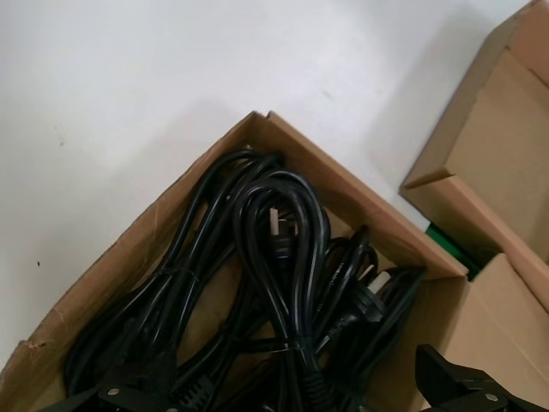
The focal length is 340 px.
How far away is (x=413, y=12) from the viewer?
34.9 centimetres

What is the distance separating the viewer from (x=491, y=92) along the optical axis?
0.352m

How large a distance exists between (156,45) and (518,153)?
1.191ft

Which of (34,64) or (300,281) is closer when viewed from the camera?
(300,281)

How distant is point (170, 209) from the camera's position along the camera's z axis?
209 millimetres

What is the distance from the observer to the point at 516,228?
0.325 meters

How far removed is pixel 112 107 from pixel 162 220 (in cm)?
10.3

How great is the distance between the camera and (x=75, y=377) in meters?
0.188

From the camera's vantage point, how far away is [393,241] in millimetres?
247

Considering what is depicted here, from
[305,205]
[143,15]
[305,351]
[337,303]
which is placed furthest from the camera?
[143,15]

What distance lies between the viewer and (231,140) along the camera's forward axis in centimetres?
22.1

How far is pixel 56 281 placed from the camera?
214 millimetres

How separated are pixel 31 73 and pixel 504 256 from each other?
379 millimetres

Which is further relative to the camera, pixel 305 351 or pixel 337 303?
pixel 337 303

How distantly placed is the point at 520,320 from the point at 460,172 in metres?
0.135

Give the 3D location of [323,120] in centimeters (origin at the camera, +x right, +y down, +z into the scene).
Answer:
(4.1, -7.6, 29.1)

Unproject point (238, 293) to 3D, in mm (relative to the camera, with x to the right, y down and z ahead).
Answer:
(-26, 58, 230)

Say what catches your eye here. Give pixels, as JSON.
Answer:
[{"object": "empty box", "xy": [480, 112]}, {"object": "cord box wall", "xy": [172, 215]}]
